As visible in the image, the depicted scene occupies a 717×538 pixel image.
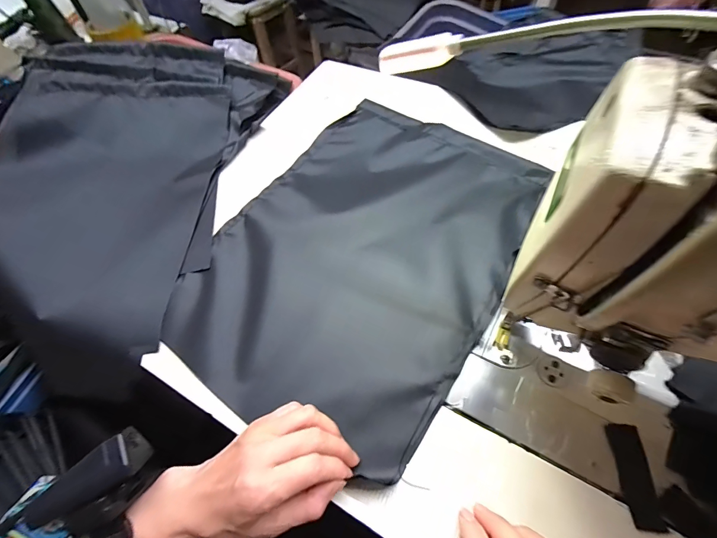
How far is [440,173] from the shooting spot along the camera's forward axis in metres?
0.42

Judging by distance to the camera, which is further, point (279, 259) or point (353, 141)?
point (353, 141)

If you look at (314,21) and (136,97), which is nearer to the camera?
(136,97)

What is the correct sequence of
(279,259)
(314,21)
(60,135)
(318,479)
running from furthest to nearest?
1. (314,21)
2. (60,135)
3. (279,259)
4. (318,479)

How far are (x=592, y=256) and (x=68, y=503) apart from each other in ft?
1.11

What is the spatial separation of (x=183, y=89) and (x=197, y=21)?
136.0 cm

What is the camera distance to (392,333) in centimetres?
31.9

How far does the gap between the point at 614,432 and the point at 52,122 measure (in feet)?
2.64

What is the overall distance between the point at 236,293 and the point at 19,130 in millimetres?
465

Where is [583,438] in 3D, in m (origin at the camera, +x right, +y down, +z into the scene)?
(0.187, 0.140, 0.275)

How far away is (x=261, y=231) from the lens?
0.40 metres

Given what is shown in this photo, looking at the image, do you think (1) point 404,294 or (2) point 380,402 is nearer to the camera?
(2) point 380,402

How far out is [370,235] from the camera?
0.38 meters

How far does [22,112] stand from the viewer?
1.653ft

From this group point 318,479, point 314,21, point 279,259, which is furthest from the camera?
point 314,21

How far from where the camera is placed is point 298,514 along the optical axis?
9.37 inches

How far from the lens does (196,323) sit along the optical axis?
1.151 ft

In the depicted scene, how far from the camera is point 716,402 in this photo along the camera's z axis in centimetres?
26.9

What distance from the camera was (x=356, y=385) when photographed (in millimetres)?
301

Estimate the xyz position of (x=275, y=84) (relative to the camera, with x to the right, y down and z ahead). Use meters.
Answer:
(-0.135, -0.300, 0.540)

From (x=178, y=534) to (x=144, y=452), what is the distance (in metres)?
0.06

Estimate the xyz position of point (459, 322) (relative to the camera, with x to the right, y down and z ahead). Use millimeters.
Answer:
(99, 52, 324)

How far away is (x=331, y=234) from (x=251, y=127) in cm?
24.3
